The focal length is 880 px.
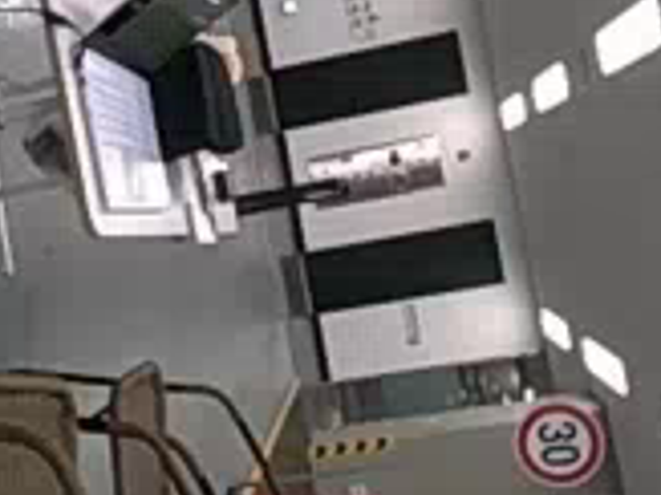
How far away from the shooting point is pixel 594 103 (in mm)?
6277

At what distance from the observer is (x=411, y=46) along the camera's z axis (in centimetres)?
844.6

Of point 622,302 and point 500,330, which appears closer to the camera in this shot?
point 622,302

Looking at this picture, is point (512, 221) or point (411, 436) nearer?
point (411, 436)

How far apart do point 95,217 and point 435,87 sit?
7633 mm

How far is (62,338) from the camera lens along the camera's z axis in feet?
9.57

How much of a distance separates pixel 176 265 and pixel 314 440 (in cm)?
389.4

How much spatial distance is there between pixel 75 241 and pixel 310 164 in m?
5.66

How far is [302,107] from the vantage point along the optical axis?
8.61 metres

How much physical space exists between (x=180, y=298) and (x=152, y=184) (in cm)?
334.6

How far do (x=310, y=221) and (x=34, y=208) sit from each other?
20.357ft

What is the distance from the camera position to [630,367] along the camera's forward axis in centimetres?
682.3

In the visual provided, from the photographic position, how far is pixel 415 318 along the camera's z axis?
9366 mm

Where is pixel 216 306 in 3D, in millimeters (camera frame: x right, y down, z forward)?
(-759, 381, 5745)

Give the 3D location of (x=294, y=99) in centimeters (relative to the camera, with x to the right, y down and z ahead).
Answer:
(-38.2, -145.1, 857.5)

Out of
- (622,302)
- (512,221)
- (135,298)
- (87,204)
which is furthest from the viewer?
(512,221)

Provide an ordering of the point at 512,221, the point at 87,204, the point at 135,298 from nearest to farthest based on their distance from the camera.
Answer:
the point at 87,204 → the point at 135,298 → the point at 512,221

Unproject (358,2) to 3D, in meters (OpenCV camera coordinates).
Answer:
(0.240, -2.304, 8.248)

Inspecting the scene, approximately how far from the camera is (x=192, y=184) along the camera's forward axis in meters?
1.76

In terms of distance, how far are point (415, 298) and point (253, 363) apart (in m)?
3.07

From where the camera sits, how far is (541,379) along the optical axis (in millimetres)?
9444

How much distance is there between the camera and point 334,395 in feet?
31.23

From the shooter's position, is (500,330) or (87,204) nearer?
(87,204)
